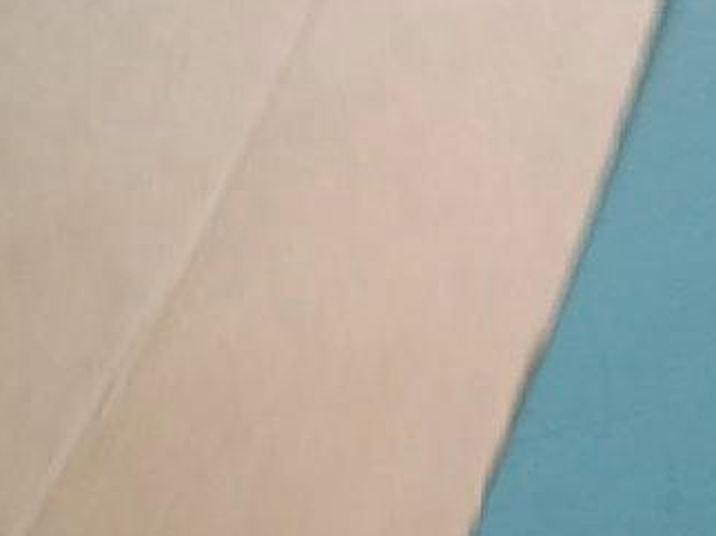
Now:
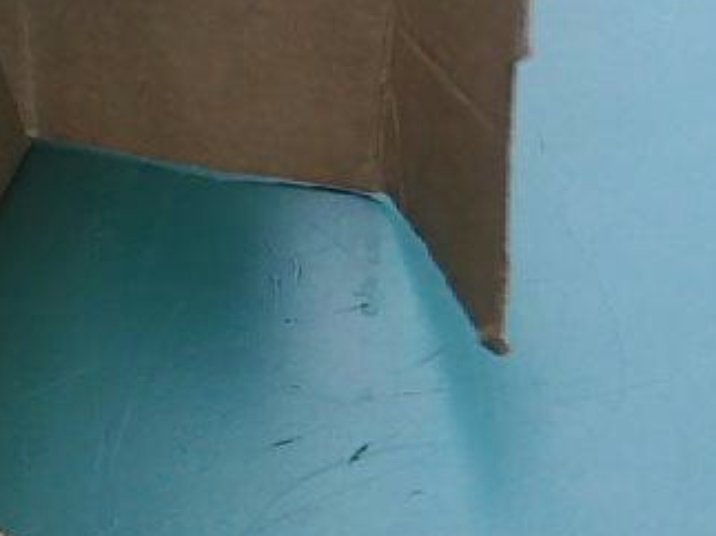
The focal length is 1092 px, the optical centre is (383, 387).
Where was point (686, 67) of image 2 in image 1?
[670, 104]
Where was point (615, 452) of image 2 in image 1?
[602, 483]
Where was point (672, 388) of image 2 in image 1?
[659, 420]
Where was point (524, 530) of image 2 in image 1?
out of view
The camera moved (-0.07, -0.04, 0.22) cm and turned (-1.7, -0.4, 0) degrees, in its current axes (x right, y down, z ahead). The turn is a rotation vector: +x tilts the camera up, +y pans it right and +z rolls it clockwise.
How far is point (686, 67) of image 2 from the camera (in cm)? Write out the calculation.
In image 1: (670, 104)
Lens distortion: small
With the camera's turn undone = (670, 104) rotated by (1.7, 0.4, 0) degrees = (681, 69)
Parallax in x = 681 - 686 = -5 px, too small to triangulate
Depth ≈ 31.5 cm
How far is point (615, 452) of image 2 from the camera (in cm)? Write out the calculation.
In image 1: (602, 483)
Lens distortion: small
With the camera's turn undone = (602, 483) rotated by (1.7, 0.4, 0) degrees = (609, 451)
Parallax in x = 609 - 615 = -6 px, too small to triangulate
Depth ≈ 25.9 cm
